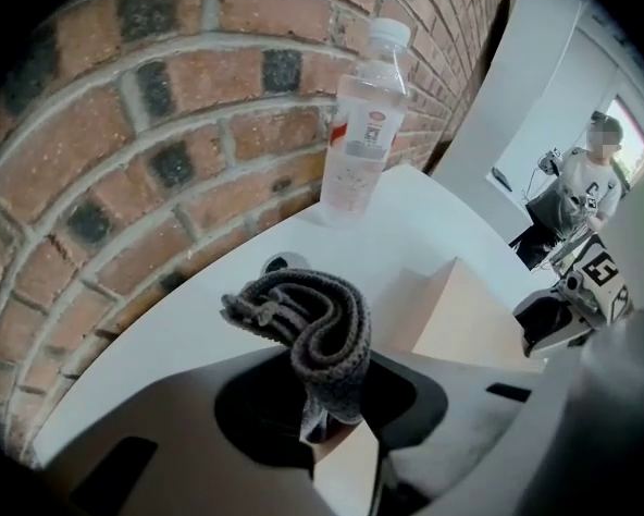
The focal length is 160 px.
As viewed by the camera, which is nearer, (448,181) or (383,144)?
(383,144)

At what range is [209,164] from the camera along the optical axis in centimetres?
12.2

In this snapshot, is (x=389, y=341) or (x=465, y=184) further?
(x=465, y=184)

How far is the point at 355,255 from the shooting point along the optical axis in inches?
8.40

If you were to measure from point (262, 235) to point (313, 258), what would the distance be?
2.95 inches

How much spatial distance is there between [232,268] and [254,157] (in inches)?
4.94

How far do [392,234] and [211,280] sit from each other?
256 mm

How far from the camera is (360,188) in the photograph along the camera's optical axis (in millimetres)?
176

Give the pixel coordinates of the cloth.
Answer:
(321, 331)

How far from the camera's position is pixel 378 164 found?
5.81 inches

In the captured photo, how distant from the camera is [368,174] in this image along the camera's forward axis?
0.157m

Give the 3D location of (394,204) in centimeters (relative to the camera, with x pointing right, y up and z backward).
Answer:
(13.7, 10.3, -28.9)

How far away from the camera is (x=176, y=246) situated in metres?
0.144

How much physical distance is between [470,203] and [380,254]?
93.4 cm

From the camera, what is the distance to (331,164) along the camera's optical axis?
0.158 meters

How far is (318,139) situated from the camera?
0.630 feet

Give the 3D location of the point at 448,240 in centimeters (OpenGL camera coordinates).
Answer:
(24.1, 3.6, -26.5)

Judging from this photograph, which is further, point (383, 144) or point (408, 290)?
point (408, 290)
